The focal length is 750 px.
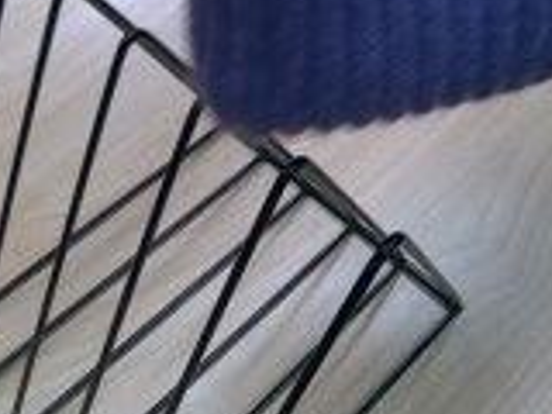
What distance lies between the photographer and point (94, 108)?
42.0 cm

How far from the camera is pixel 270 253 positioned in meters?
0.374

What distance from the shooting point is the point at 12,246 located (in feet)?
1.205

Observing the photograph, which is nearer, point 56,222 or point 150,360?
point 150,360

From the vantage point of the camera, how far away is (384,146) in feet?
1.358

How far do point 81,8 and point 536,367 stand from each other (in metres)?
0.330

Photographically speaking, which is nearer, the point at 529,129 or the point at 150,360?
the point at 150,360

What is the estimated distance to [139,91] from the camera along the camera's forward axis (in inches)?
16.80

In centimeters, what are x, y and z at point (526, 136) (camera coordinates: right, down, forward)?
(13.6, -4.0, 42.3)

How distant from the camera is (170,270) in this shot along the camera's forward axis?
0.366 meters

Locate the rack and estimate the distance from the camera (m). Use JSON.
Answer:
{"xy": [167, 277], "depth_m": 0.363}

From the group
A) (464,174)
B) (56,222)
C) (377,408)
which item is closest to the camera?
(377,408)

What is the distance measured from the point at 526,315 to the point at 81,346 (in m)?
0.206

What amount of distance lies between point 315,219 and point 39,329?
0.153 meters

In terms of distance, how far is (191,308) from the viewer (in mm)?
355

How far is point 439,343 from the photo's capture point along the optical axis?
355mm

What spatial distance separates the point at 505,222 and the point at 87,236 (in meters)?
0.211

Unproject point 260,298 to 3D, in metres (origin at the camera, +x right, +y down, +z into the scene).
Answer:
(-0.008, 0.043, 0.361)
